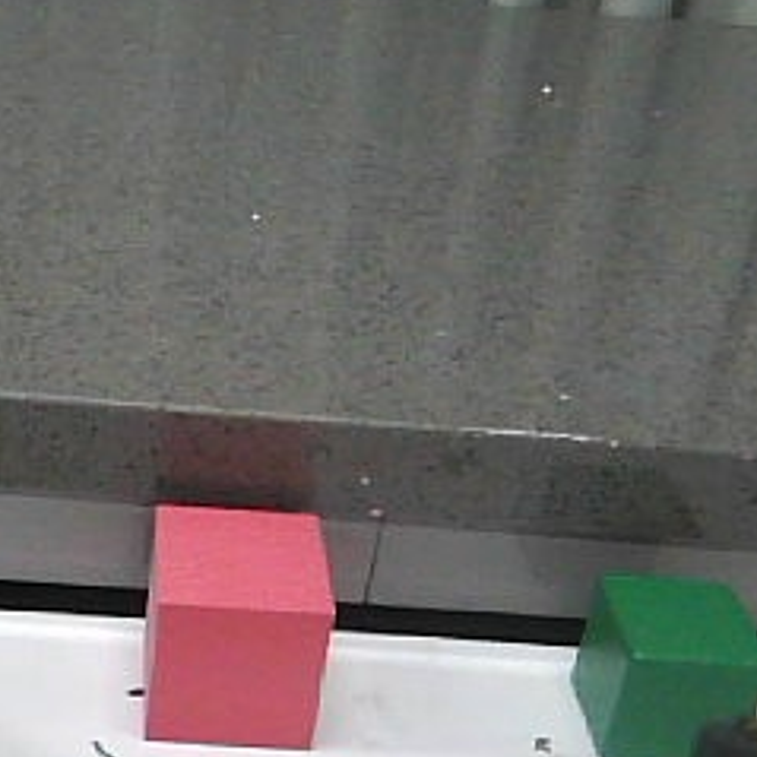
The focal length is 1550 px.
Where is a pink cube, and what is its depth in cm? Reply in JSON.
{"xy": [245, 578], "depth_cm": 52.1}
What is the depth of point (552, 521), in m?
0.572
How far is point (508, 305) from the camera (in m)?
0.649
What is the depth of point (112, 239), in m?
0.673
